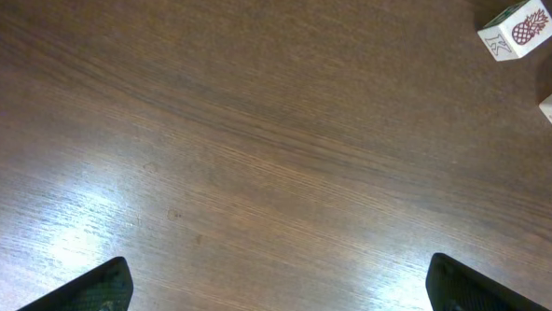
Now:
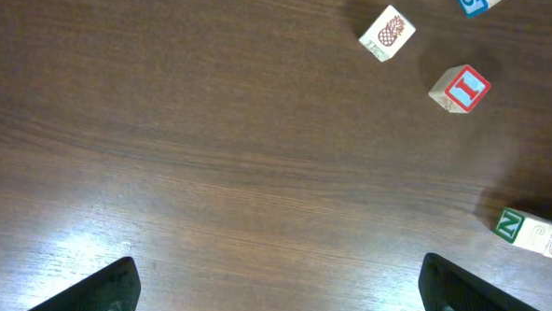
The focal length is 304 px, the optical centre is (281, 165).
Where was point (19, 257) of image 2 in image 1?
[57, 207]
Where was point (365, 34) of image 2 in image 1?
[491, 26]
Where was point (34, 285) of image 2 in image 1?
[67, 238]
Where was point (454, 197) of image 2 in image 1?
[536, 221]
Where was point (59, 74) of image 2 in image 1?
[131, 14]
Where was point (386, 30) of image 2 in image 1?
[524, 25]
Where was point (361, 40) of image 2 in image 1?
[481, 33]
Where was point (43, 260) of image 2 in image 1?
[81, 214]
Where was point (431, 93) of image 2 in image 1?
[543, 106]
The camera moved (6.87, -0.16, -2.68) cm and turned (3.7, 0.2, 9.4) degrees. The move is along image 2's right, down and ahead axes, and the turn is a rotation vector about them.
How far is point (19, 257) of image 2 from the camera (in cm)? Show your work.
Same point in image 1: (57, 207)
Lens distortion: small
Without the rotation = (57, 207) rotated by (-3.7, -0.2, -9.4) degrees = (64, 264)
Parallax in x = 64 - 19 = 45 px
Pixels from centre = 64 - 281 = -217 px
Depth = (focal length * move right - pixels from centre * move ahead) / parallax = (304 * 6.87 - (-217) * (-2.68)) / 45 = (2088.48 - 581.56) / 45 = 1506.92 / 45 = 33.5 cm
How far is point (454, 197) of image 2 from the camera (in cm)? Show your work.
Same point in image 1: (536, 221)
Lens distortion: small
Without the rotation = (536, 221) rotated by (-3.7, -0.2, -9.4) degrees = (544, 198)
Parallax in x = 544 - 454 = 90 px
Pixels from centre = 544 - 281 = 263 px
Depth = (focal length * move right - pixels from centre * move ahead) / parallax = (304 * 6.87 - 263 * (-2.68)) / 90 = (2088.48 - (-704.84)) / 90 = 2793.32 / 90 = 31.0 cm
